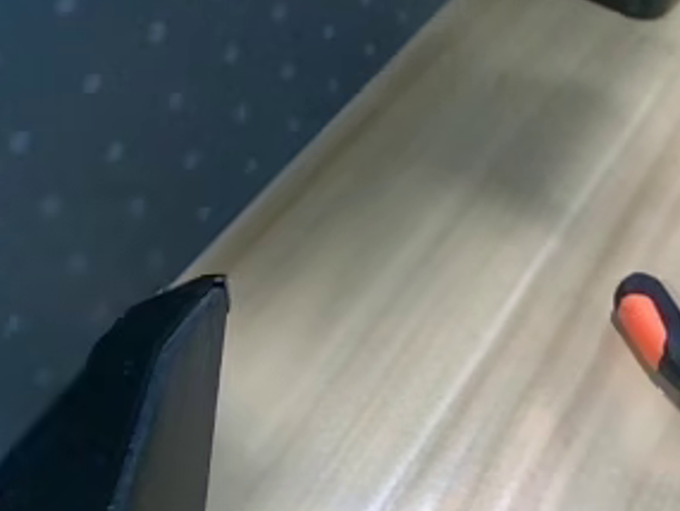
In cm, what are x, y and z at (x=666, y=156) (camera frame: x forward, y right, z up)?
(37.3, 13.4, 4.1)

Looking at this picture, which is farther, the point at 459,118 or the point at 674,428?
the point at 459,118

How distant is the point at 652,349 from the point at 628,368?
0.010 meters

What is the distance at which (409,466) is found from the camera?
29.8cm

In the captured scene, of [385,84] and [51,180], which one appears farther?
[385,84]

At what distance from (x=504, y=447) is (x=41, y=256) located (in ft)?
0.498

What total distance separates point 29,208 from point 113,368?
0.589ft

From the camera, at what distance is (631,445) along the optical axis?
295 millimetres

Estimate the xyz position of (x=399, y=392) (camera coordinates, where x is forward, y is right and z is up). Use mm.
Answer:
(315, 21, -46)

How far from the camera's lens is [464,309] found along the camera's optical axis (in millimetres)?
333

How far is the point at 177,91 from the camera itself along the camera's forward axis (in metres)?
0.304

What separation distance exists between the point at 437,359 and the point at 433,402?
17mm

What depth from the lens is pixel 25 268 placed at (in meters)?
0.277

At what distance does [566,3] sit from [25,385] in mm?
300

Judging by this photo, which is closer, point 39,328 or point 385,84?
point 39,328

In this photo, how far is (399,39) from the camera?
0.414 m

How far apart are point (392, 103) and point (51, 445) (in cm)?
32.3

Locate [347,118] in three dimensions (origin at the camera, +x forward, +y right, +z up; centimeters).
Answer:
(39.4, 0.4, 5.7)

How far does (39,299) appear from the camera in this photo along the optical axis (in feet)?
0.939

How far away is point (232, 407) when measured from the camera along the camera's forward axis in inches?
12.41

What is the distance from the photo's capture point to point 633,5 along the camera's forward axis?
434 millimetres
